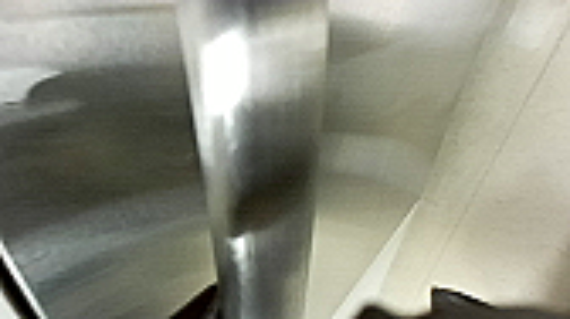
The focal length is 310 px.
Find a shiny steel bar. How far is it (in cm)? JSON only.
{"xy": [252, 39], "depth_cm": 7.4}
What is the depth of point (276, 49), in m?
0.080
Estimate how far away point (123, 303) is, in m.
0.150
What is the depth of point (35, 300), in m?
0.117
